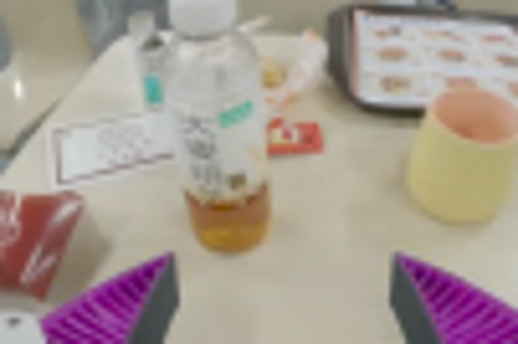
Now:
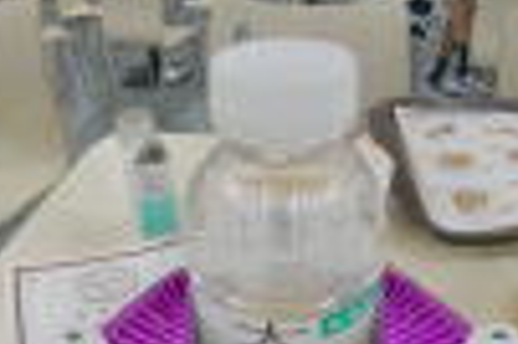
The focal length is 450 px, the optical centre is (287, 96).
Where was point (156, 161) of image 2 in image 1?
[155, 48]
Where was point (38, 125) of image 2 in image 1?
[64, 36]
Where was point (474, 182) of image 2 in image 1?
[402, 71]
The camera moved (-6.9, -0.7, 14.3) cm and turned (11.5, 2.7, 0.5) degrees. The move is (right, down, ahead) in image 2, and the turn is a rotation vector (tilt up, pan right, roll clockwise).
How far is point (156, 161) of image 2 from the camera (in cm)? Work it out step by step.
Match in image 1: (155, 48)
Lens distortion: too large to triangulate
Depth: about 34.7 cm
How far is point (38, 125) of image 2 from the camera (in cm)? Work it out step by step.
Match in image 1: (64, 36)
Lens distortion: too large to triangulate
Depth: about 101.9 cm
